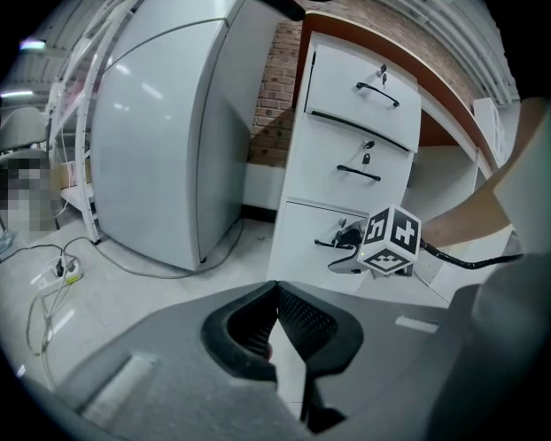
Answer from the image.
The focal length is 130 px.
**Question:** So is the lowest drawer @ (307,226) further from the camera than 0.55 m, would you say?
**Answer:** no

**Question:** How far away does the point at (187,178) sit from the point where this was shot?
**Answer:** 23.4 cm

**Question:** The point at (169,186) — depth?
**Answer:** 23.4 cm

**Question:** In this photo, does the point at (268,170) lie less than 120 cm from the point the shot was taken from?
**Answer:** yes

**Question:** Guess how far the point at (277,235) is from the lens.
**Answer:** 34.4 cm

